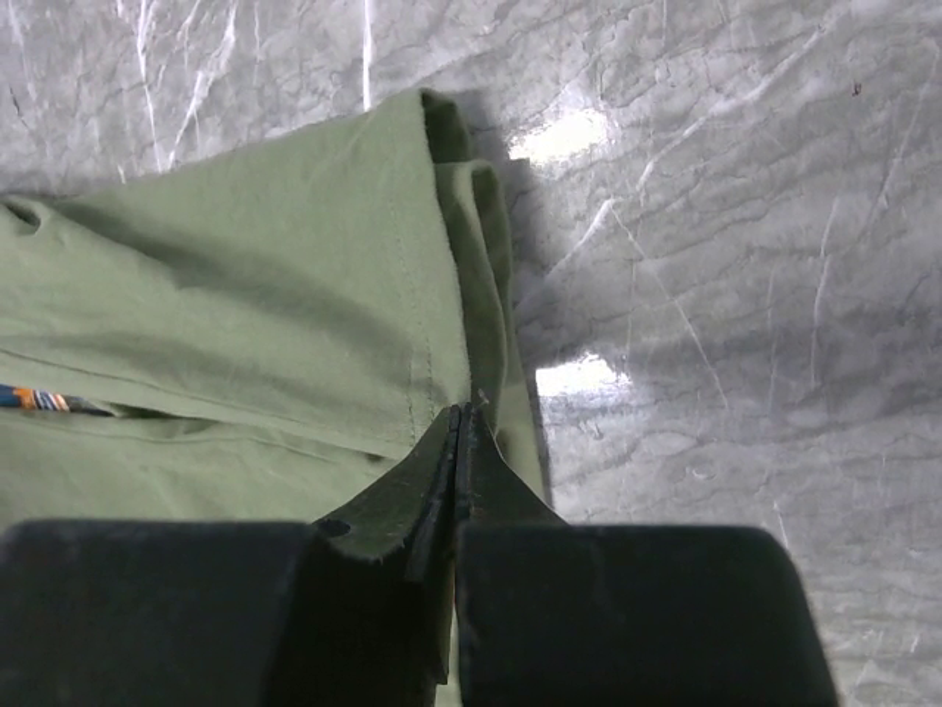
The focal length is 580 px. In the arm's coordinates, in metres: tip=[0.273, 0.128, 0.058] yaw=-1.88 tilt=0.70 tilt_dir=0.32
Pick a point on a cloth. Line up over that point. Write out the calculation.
Cloth: pixel (273, 308)
Spot straight below the gripper: (534, 363)
Gap right in the image ≈ -0.096 m
Gap up in the image ≈ 0.012 m
Image right, in the arm's axes = (cos(yaw), sin(yaw)) = (cos(-1.88), sin(-1.88)) = (-0.304, -0.953)
Image up, in the arm's axes = (-sin(yaw), cos(yaw)) = (0.953, -0.304)
Move = gap right * image right + gap up * image up = -0.096 * (-0.304, -0.953) + 0.012 * (0.953, -0.304) = (0.041, 0.088) m
Target = tip + move = (0.273, 0.128) + (0.041, 0.088) = (0.314, 0.216) m
Distance to move = sqrt(0.041^2 + 0.088^2) = 0.097 m
Lined up before moving (within 0.02 m)? 0.097 >= 0.02, so no
